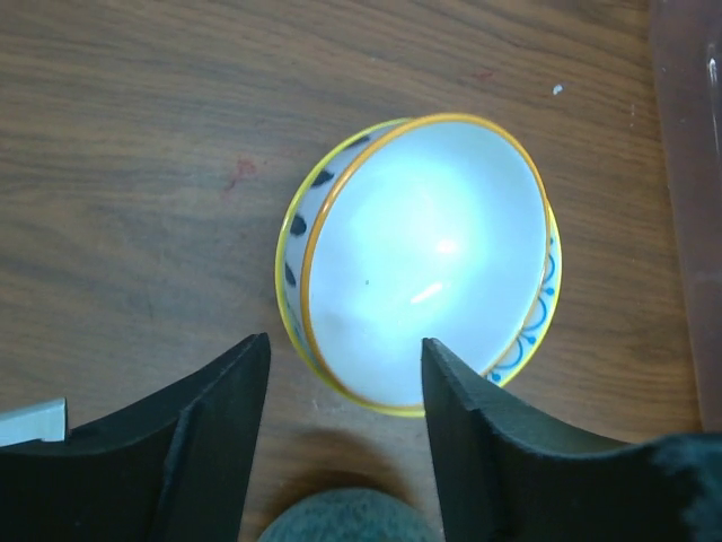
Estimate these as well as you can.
spatial distance the surface at (455, 246) to the surface at (71, 419) ... 20.4 cm
point-to-point distance the surface at (252, 73)–the surface at (153, 507) ... 20.4 cm
Euclidean distance the surface at (672, 271) to the surface at (107, 163) ... 31.5 cm
farther item, the surface at (672, 271) vs the surface at (252, 73) ... the surface at (672, 271)
farther one between the surface at (455, 246) and the surface at (107, 163) ... the surface at (107, 163)
lens-to-surface at (71, 419) distance ... 21.5 cm
closer to viewer the surface at (153, 507) vs the surface at (375, 96) ... the surface at (153, 507)
